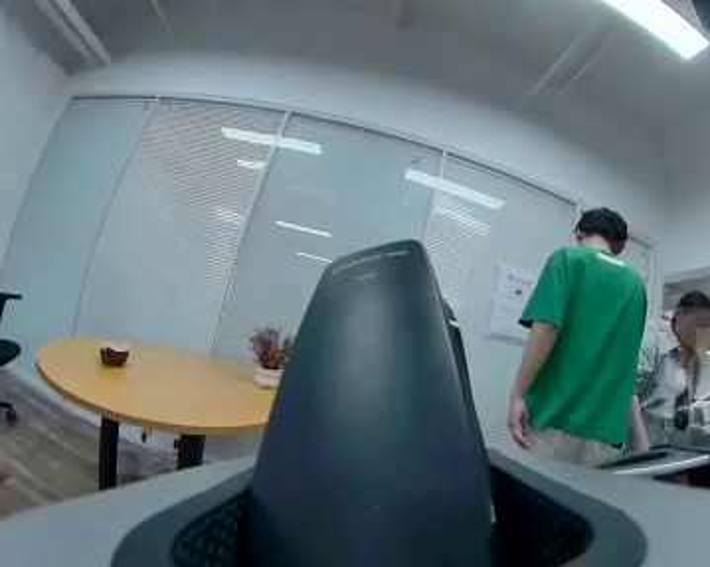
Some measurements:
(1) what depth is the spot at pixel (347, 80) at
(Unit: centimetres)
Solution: 201.6
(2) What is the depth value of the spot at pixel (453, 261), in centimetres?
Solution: 184.4
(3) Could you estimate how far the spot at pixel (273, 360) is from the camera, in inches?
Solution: 47.2
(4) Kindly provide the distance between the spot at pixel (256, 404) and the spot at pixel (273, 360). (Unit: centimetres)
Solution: 26.9
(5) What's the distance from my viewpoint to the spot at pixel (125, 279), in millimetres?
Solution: 1702
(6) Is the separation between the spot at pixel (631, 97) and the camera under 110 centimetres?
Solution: no
